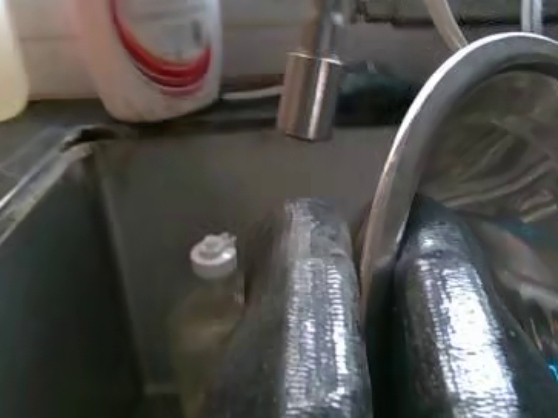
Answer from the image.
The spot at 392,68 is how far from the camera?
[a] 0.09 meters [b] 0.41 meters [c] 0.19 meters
[b]
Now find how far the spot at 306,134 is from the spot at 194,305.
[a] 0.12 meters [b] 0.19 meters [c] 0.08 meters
[b]
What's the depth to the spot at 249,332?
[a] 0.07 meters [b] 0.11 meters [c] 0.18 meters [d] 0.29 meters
[a]
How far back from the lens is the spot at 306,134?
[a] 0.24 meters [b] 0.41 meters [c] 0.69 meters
[a]
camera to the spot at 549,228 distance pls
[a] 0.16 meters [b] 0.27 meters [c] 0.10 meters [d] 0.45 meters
[a]
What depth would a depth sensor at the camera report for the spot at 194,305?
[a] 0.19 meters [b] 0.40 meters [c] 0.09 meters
[b]
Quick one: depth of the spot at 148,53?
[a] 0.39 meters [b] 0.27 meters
[a]
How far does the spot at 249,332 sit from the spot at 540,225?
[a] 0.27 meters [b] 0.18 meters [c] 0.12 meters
[c]
